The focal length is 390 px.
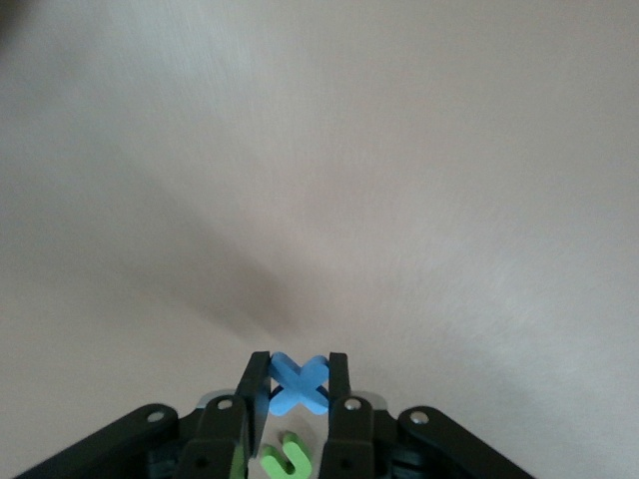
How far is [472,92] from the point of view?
19.0 cm

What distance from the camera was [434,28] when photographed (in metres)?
0.186

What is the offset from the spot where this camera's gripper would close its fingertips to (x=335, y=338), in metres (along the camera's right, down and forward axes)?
(0.017, -0.012, 0.041)

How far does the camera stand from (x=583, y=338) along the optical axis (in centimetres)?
20.7

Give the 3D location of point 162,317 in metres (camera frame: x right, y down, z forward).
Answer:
(-0.084, 0.039, 0.201)

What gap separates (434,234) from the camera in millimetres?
199

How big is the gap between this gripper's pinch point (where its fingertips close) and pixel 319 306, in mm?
49

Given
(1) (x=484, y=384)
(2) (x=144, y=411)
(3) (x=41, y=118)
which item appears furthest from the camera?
(1) (x=484, y=384)

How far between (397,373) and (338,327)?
0.041 metres

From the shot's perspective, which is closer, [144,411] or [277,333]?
[144,411]

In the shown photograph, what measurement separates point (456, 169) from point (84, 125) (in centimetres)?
18.5

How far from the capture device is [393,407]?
0.211 meters

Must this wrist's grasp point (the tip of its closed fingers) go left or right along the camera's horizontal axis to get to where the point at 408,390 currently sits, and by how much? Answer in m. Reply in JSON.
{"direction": "right", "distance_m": 0.057}

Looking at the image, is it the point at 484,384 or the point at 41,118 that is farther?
the point at 484,384

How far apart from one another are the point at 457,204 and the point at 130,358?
0.189 meters

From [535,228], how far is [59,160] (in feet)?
0.797

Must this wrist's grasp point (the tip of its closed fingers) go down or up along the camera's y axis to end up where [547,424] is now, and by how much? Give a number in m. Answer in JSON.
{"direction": "down", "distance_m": 0.039}

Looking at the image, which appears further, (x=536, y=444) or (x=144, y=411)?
(x=536, y=444)

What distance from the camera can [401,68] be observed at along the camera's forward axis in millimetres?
187

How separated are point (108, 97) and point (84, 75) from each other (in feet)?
0.049

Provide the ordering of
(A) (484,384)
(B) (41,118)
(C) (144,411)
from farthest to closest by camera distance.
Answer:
(A) (484,384)
(B) (41,118)
(C) (144,411)

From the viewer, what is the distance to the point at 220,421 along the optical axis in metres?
0.109

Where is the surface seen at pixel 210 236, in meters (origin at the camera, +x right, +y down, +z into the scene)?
(-0.057, -0.004, 0.196)

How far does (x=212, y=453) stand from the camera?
0.088m

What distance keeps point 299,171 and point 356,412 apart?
0.390 ft

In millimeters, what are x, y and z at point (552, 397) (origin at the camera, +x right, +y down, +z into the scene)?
(127, 85, 212)

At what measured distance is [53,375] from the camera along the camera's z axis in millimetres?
204
